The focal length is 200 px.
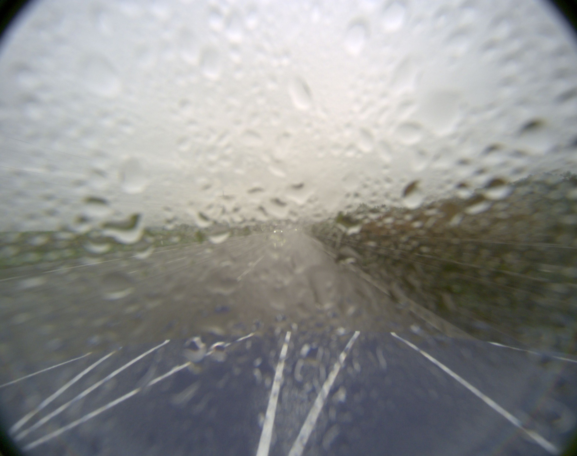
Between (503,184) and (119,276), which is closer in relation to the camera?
(119,276)

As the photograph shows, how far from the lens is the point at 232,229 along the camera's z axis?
5765cm

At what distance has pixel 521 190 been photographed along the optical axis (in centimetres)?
2783

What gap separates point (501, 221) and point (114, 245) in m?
25.5

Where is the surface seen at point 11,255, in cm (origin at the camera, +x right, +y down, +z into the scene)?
(-1665, 148, 1212)

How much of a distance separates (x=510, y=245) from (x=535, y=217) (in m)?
1.04

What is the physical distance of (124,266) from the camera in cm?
998

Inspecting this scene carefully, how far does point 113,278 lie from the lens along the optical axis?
24.2 feet

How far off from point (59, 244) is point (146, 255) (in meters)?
7.41

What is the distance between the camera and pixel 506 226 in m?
4.00

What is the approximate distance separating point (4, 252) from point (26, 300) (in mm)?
12536

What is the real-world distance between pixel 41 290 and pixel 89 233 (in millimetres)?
17667

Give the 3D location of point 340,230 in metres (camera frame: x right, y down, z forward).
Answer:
(3.19, 0.00, 12.69)

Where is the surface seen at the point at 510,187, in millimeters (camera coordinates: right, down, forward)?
(32070, -6156, 29368)

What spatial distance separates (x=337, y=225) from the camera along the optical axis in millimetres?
14376

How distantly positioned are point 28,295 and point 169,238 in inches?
945

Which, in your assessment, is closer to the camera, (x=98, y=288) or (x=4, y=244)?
(x=98, y=288)

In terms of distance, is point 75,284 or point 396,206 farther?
point 396,206

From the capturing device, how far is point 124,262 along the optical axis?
36.8ft

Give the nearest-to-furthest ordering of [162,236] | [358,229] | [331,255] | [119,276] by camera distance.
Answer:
[119,276] → [331,255] → [358,229] → [162,236]

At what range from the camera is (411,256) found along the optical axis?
24.4 feet

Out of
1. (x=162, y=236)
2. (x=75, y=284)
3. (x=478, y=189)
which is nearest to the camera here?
(x=75, y=284)

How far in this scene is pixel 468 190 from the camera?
34.5 metres
